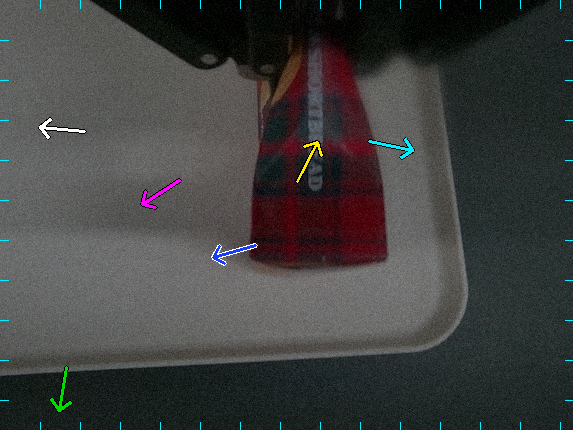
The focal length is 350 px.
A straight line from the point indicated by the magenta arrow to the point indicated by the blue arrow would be 5.4 cm long.
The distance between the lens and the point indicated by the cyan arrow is 21.3 cm.
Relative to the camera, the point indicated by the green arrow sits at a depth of 19.1 cm.
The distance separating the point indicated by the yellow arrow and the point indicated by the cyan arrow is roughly 12.7 cm.
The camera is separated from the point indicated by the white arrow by 21.7 cm.
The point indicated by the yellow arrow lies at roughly 10.7 cm from the camera.
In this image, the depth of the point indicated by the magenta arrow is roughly 20.9 cm.
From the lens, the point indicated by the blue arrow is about 20.4 cm away.
